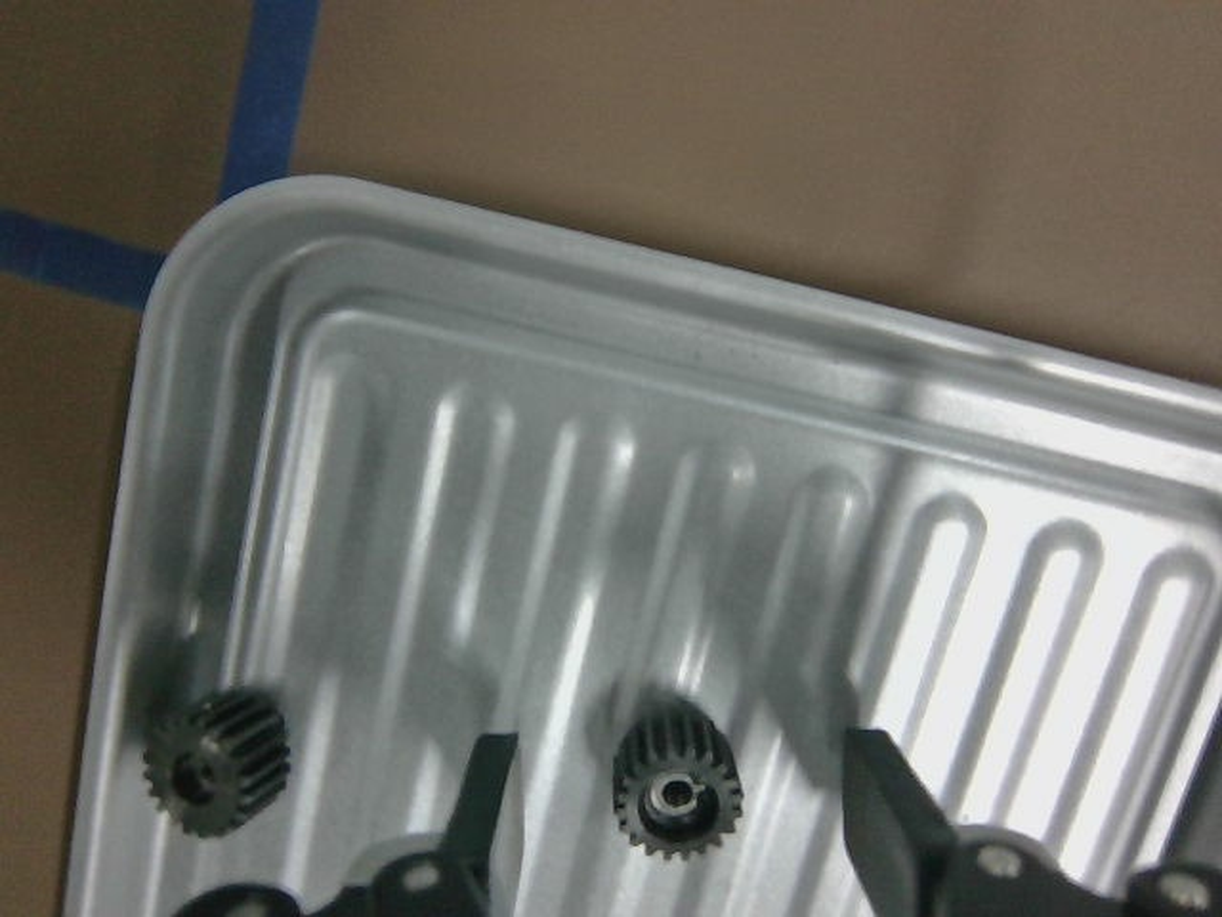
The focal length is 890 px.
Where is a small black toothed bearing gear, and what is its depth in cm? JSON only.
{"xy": [676, 774], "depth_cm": 14.8}
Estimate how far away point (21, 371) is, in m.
0.148
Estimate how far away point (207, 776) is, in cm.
14.9
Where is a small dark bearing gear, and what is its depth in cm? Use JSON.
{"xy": [214, 755], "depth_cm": 14.4}
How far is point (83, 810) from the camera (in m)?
0.151
